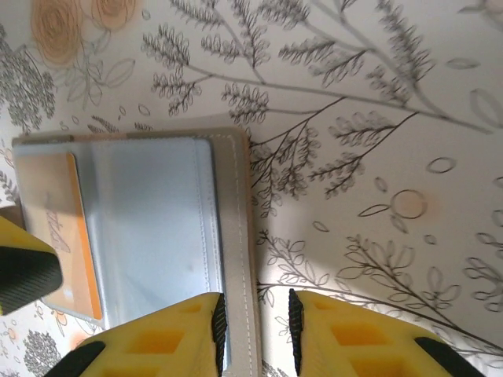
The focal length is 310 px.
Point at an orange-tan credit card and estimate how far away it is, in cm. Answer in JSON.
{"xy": [48, 177], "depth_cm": 15.6}
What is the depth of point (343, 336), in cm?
7.2
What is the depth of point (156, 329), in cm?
7.1
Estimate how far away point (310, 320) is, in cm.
7.2
